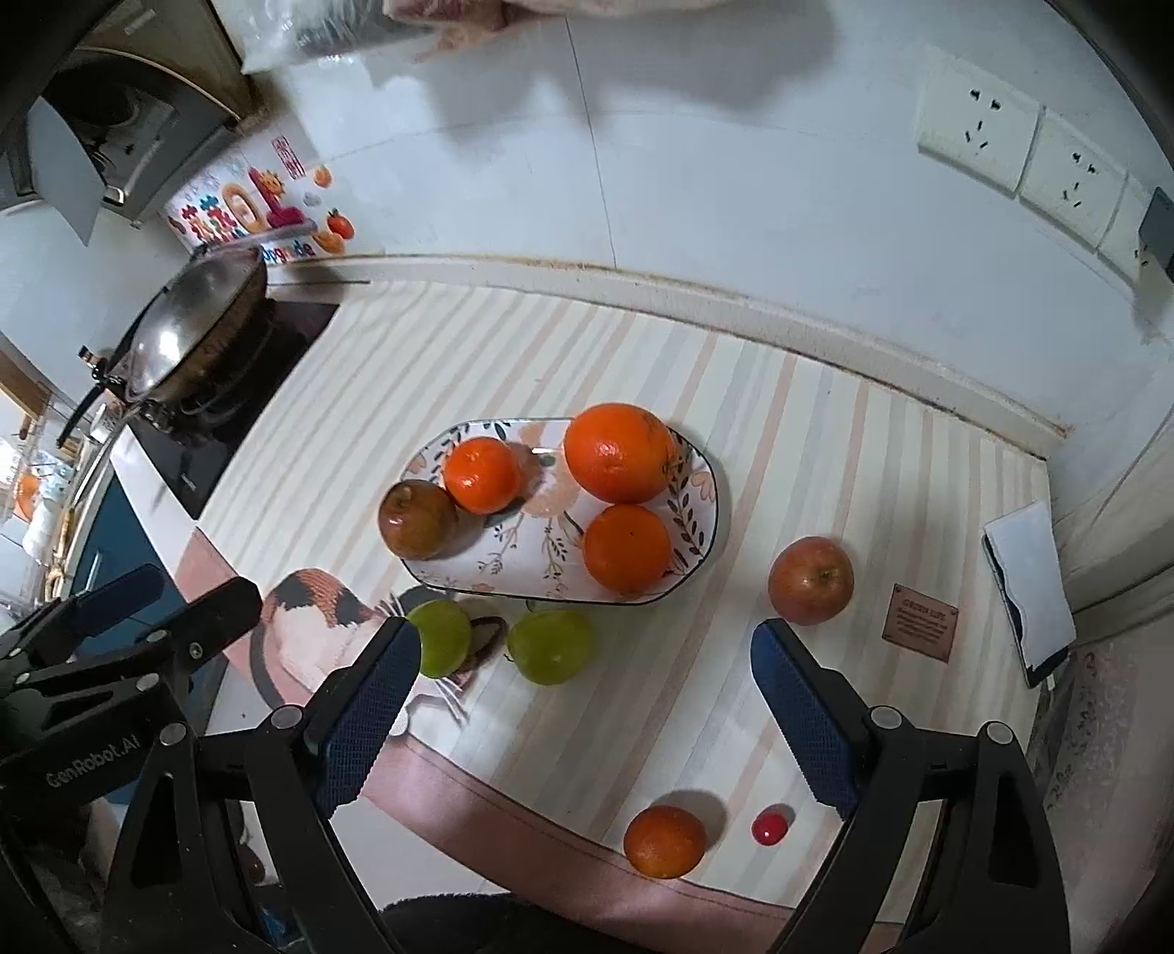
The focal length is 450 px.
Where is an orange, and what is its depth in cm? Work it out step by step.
Location: (621, 452)
Opposite edges: (565, 436), (669, 469)
Apparent size = √((669 - 565)² + (469 - 436)²) = 109 px
Physical size ≈ 7.8 cm
Distance from the camera = focal length × physical size / apparent size = 450 × 7.8 / 109 = 32.2 cm
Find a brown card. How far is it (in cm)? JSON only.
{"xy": [923, 624], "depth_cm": 28.3}
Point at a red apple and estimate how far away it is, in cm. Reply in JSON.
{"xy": [813, 581], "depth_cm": 26.5}
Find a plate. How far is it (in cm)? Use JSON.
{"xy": [527, 555], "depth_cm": 36.2}
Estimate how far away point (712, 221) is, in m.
0.339
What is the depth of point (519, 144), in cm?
33.2
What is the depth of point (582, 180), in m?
0.352
